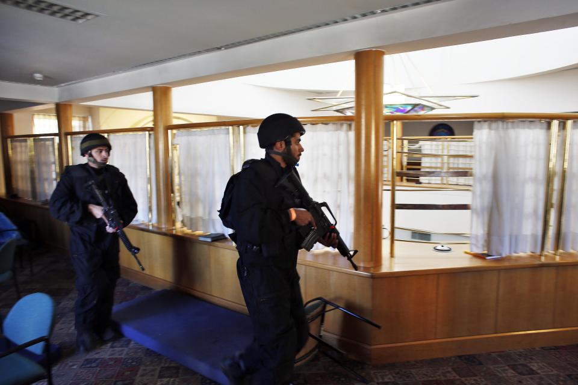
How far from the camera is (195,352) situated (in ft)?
9.69

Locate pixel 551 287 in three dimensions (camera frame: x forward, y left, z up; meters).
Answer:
(3.17, -2.22, -0.81)

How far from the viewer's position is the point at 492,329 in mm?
3150

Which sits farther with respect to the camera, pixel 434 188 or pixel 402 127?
pixel 402 127

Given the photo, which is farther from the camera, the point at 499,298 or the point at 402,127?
the point at 402,127

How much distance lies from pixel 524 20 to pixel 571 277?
7.11 ft

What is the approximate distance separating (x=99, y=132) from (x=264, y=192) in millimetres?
3879

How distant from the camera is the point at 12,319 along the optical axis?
2250mm

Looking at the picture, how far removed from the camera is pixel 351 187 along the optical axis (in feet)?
11.1

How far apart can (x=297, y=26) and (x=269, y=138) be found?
53.3 inches

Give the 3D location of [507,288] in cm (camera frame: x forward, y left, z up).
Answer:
(312, -183, -80)

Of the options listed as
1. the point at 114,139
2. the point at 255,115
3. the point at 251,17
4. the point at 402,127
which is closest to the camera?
the point at 251,17

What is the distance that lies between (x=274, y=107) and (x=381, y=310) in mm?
7977

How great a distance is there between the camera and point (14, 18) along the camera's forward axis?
2906 millimetres

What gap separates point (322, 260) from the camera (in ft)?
11.0

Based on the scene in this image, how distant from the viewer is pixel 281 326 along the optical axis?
2.19 metres

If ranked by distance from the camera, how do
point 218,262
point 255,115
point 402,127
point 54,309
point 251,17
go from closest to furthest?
1. point 54,309
2. point 251,17
3. point 218,262
4. point 255,115
5. point 402,127

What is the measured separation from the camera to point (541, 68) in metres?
7.88

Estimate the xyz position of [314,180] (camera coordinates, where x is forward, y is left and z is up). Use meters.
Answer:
(3.49, -0.24, 0.11)

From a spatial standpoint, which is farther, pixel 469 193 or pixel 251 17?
pixel 469 193

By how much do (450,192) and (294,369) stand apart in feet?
21.8

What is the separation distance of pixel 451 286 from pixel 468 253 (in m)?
0.53

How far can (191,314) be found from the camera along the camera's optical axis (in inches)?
145
